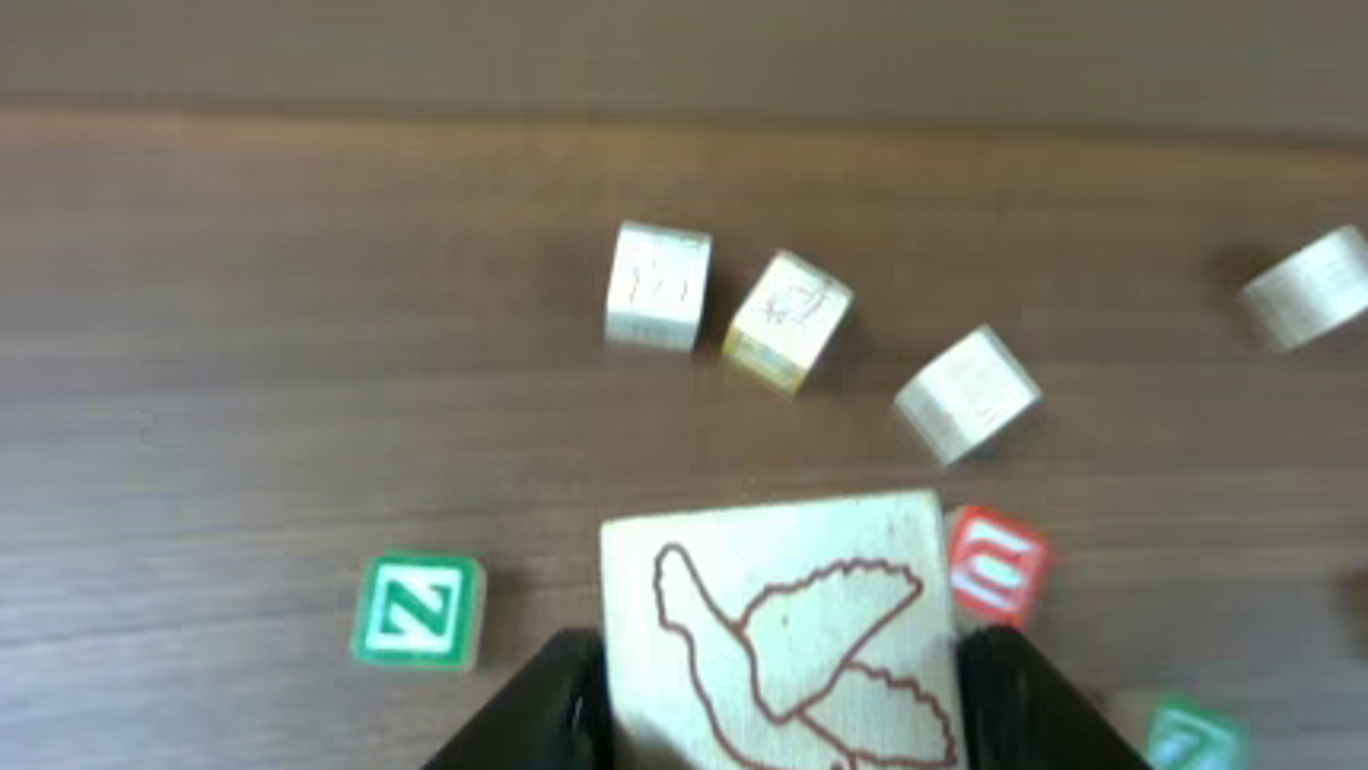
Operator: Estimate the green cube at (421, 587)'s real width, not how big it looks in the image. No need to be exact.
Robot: Around 33 mm
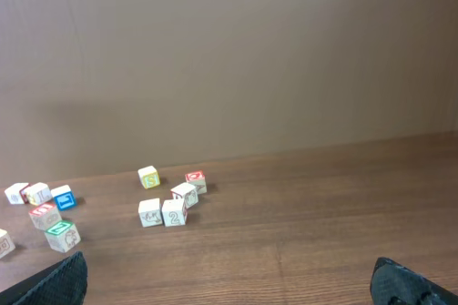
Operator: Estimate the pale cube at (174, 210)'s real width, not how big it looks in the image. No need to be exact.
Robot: Around 35 mm
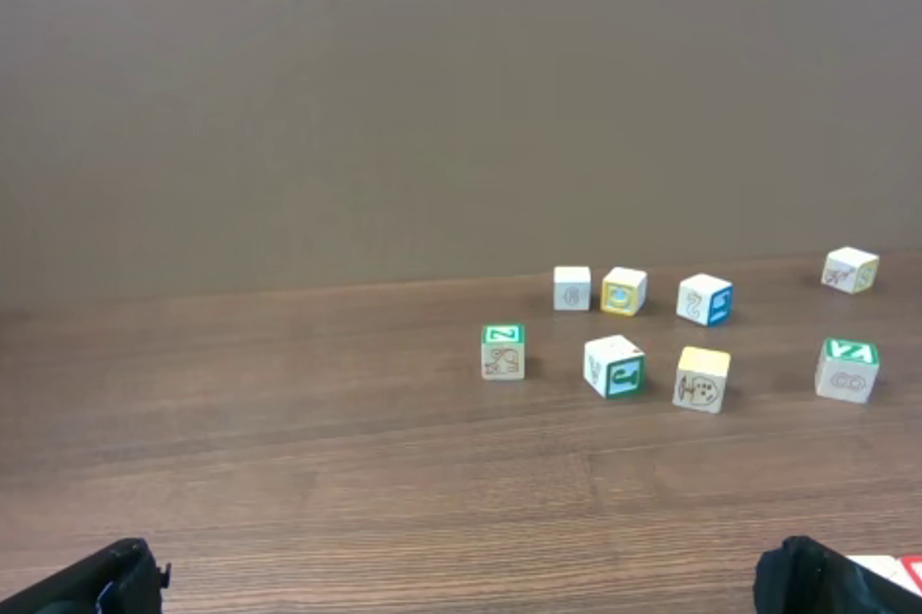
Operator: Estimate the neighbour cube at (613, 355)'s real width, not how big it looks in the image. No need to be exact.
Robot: Around 39 mm
